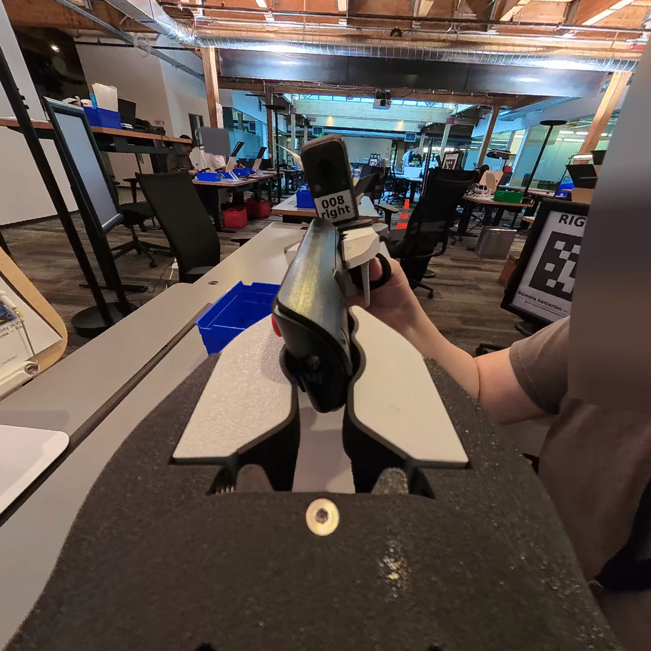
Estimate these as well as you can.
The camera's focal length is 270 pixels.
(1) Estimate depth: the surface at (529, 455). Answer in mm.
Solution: approx. 536 mm
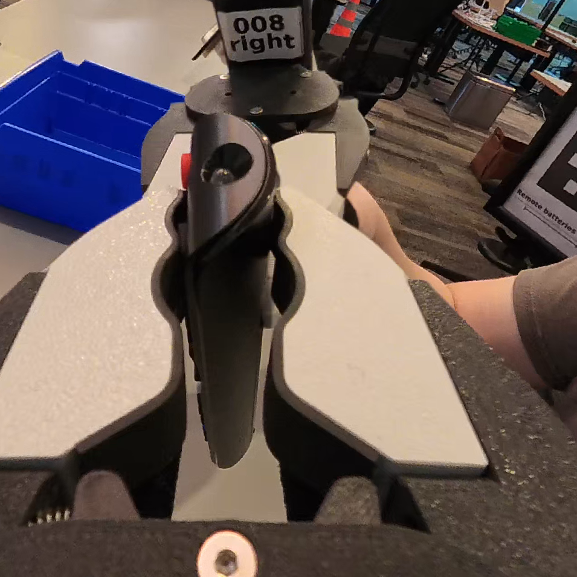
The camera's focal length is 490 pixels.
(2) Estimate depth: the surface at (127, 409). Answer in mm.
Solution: approx. 70 mm
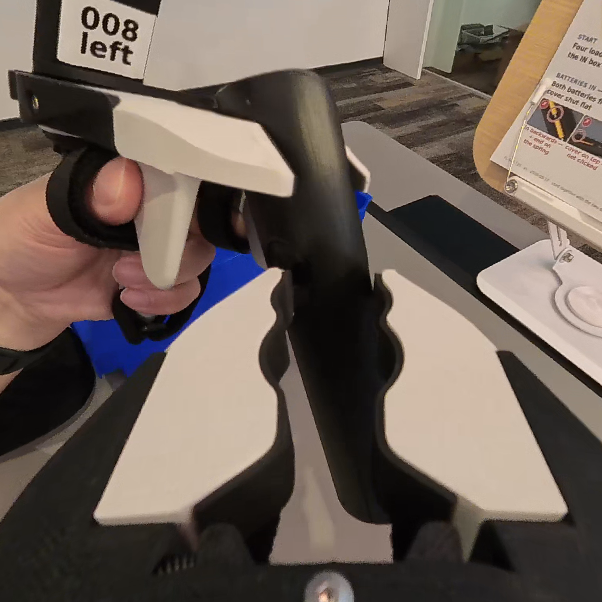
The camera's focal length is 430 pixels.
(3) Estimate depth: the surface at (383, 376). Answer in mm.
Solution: approx. 108 mm
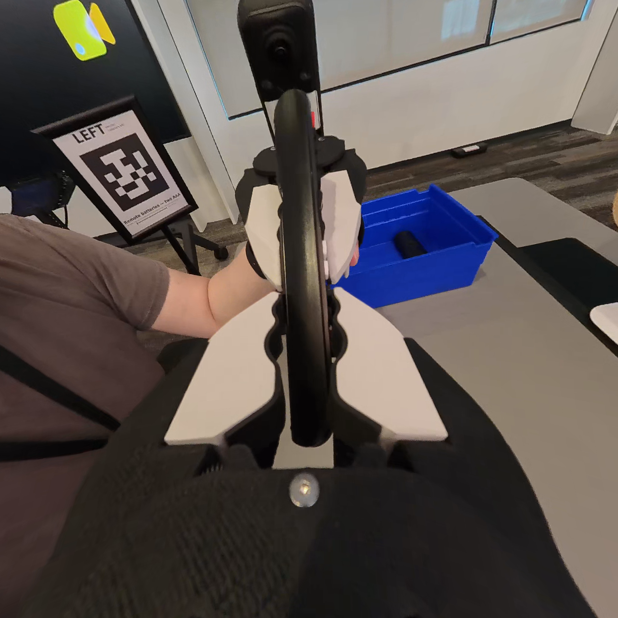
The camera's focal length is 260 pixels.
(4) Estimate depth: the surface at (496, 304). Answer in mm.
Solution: approx. 416 mm
